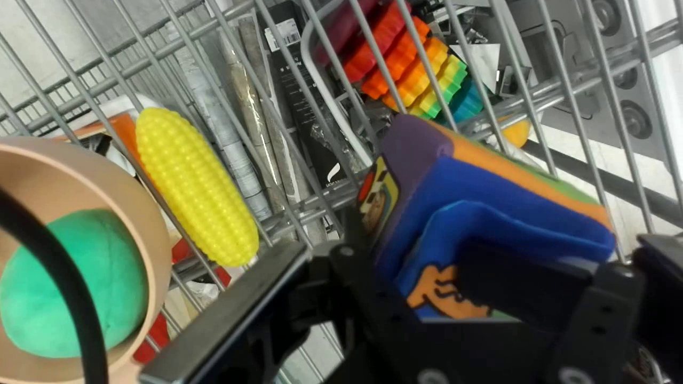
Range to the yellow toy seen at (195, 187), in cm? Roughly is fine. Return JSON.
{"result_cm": 19}
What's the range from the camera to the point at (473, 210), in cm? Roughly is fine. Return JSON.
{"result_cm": 13}
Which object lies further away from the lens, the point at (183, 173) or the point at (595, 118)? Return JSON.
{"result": "point at (595, 118)"}
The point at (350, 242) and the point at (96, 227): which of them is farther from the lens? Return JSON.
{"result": "point at (96, 227)"}
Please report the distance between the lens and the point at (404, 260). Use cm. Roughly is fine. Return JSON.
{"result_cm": 13}
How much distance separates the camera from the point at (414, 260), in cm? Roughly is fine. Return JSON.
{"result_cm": 13}
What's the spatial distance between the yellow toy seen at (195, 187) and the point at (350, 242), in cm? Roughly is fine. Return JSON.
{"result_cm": 9}
